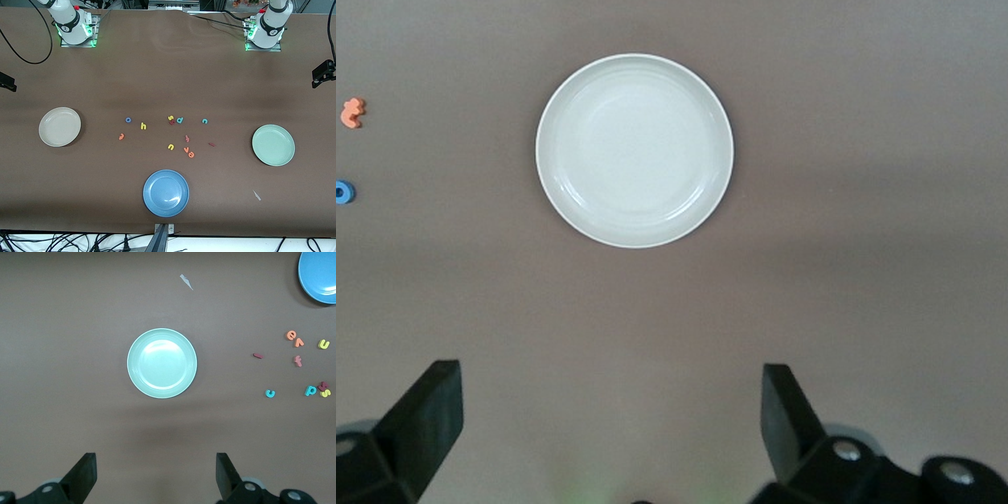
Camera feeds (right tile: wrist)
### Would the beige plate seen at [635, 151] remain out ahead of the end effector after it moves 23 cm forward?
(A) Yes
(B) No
(A) Yes

